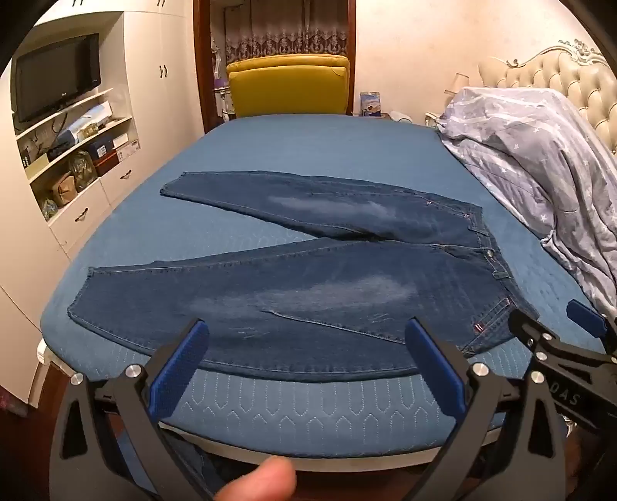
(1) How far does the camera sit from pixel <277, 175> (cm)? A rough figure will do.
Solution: Maybe 69 centimetres.
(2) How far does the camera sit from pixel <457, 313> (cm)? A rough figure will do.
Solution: Maybe 34 centimetres.
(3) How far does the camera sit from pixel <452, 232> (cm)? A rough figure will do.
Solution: Maybe 48 centimetres.
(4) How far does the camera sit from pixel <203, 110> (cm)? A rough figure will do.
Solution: Maybe 217 centimetres.
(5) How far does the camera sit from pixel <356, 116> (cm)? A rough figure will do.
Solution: Maybe 142 centimetres.
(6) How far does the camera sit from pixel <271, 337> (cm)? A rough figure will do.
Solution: Maybe 33 centimetres.
